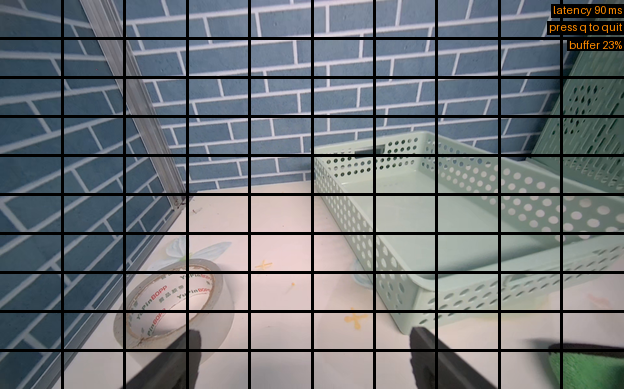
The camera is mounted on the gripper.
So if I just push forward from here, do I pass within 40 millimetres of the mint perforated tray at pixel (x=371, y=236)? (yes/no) no
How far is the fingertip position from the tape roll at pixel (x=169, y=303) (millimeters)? 235 millimetres
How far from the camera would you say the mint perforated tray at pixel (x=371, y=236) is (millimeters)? 218 millimetres
